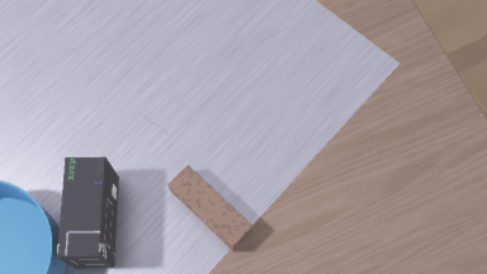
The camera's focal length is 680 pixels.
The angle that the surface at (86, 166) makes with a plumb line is 90°.
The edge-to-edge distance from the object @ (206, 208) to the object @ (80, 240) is 0.045 m.
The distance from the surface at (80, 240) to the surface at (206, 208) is 0.104 m.
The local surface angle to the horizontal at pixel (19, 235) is 0°.
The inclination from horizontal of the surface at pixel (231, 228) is 0°.
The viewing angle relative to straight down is 21°.
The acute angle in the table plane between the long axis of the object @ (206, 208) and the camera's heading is 42°.
